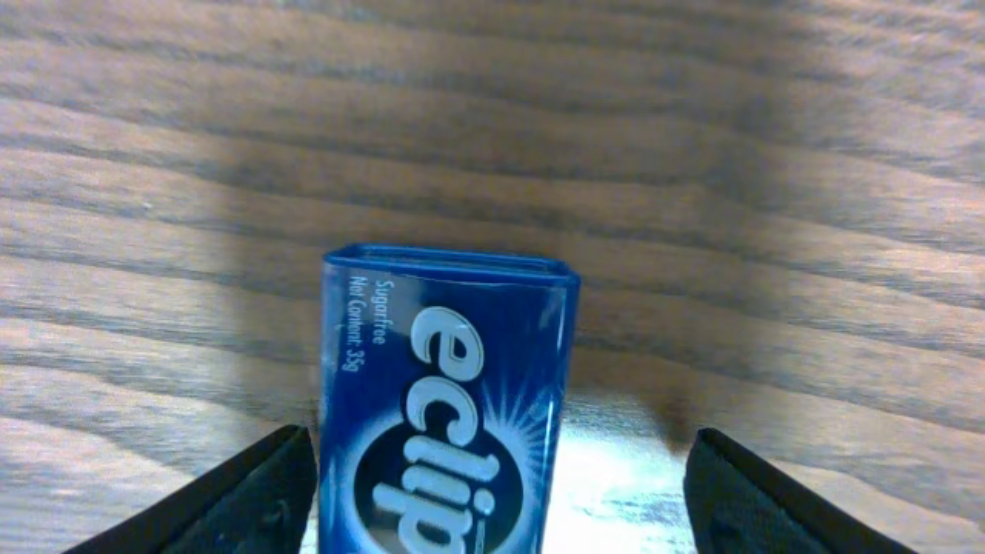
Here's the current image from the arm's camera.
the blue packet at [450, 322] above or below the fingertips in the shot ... Above.
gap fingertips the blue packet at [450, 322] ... 0.036 metres.
